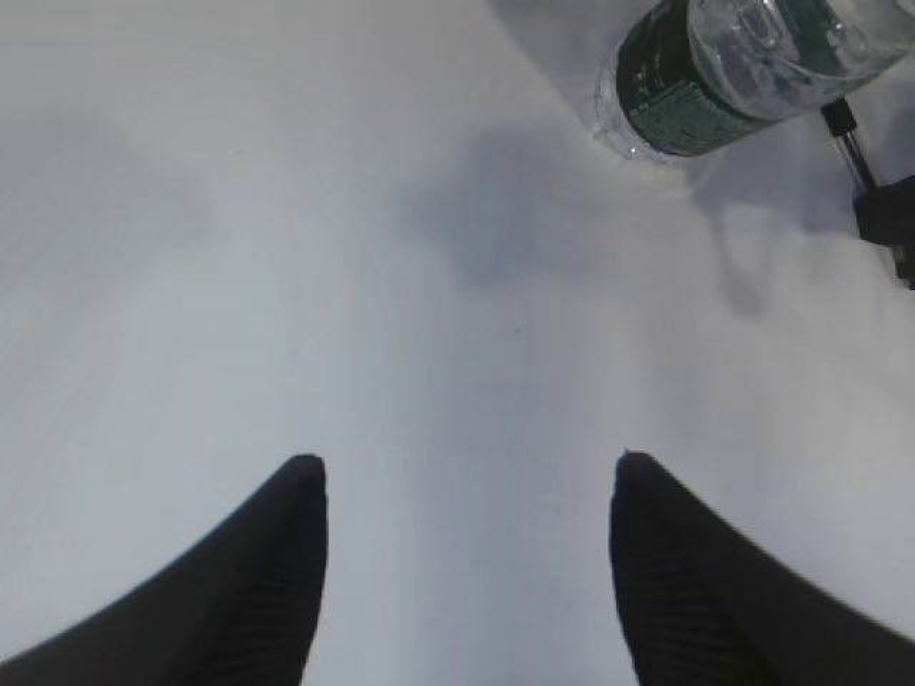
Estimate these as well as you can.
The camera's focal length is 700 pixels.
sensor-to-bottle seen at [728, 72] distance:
228 millimeters.
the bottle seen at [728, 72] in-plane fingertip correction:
Right by 84 millimeters, then up by 69 millimeters.
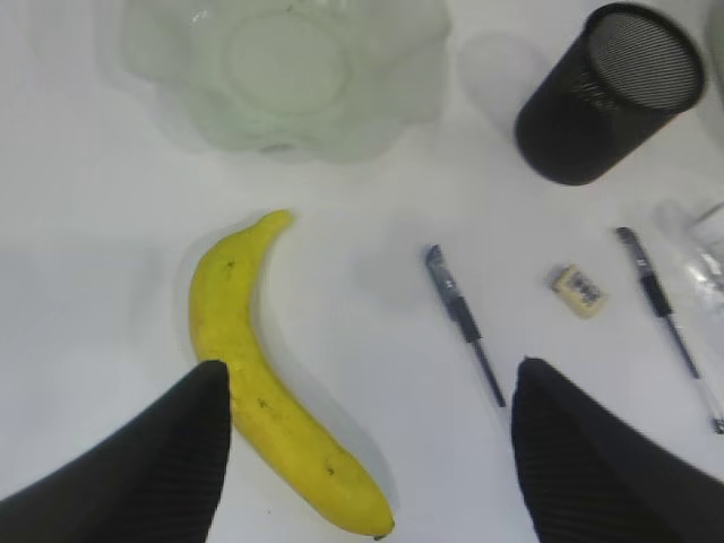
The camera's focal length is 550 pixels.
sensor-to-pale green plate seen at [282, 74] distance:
405 millimeters.
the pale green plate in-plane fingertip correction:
Left by 63 millimeters, then up by 52 millimeters.
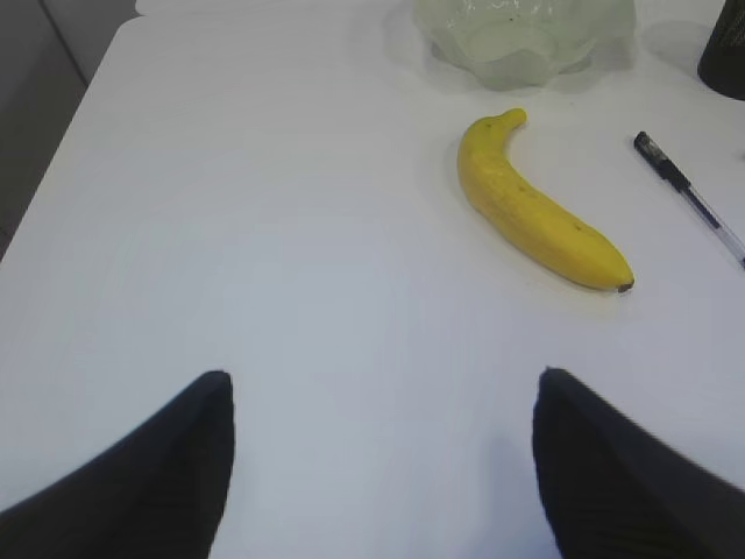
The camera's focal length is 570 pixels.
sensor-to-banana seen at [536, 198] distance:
417 millimeters.
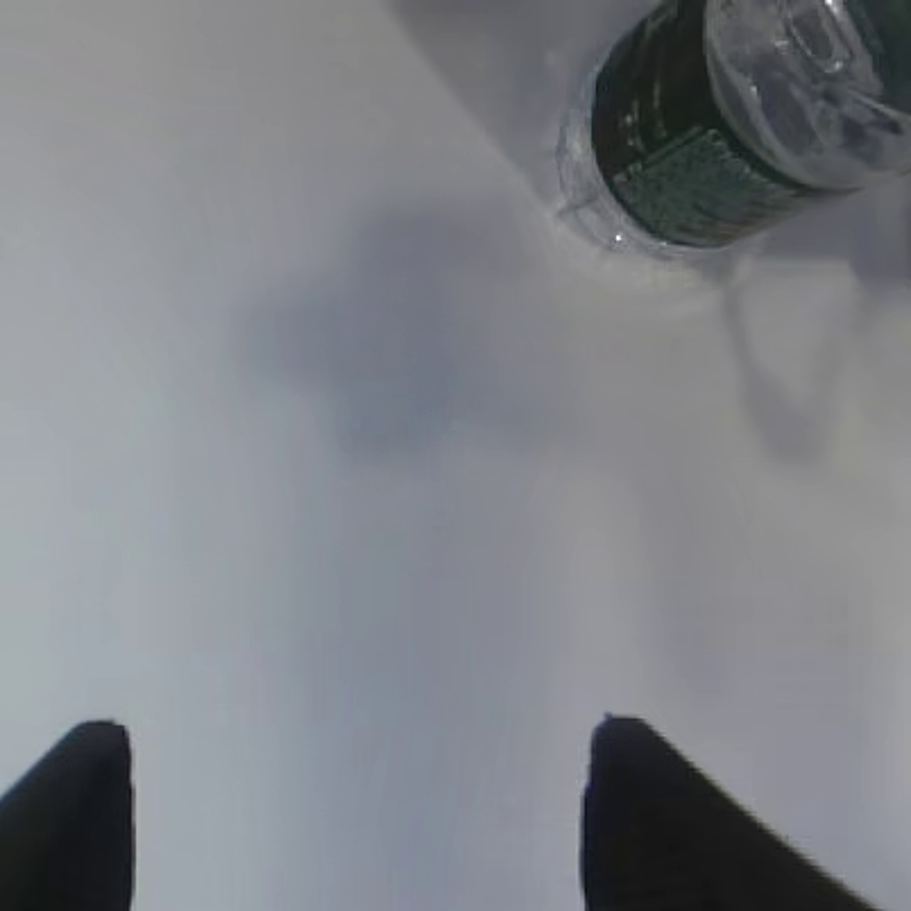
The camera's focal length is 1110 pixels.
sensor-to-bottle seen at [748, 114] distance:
232 millimeters.
